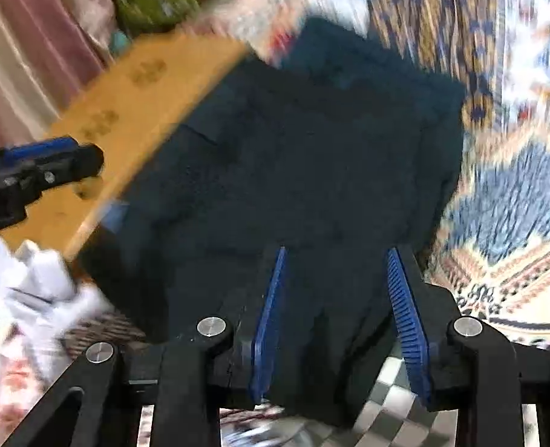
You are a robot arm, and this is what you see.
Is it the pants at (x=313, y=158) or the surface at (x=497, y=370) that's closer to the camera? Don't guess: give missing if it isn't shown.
The surface at (x=497, y=370).

